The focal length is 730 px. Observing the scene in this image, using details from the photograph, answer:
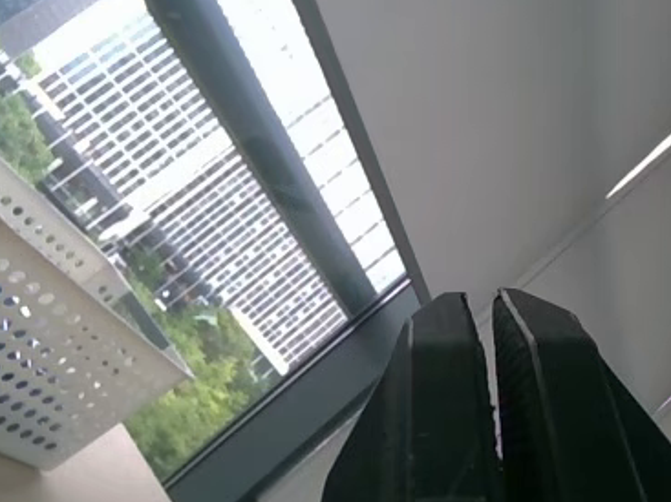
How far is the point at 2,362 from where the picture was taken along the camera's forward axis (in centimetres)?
41.7

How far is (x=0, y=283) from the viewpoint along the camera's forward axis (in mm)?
394

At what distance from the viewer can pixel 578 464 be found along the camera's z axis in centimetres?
6.0

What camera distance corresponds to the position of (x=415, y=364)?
74 mm

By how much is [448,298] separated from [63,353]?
39.6 cm

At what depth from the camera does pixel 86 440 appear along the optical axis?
1.620ft

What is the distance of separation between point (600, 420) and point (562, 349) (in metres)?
0.010

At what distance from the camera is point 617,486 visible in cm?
5.9

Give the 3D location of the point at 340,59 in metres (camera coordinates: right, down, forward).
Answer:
(0.010, -0.250, 0.960)

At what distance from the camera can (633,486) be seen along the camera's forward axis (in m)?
0.059

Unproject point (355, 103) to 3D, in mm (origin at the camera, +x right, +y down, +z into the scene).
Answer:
(30, -200, 995)

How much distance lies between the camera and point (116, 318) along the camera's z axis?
1.481 ft

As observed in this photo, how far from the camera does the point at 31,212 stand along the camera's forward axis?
597 millimetres

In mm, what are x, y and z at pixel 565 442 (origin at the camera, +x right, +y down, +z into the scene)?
(21, 17, 62)
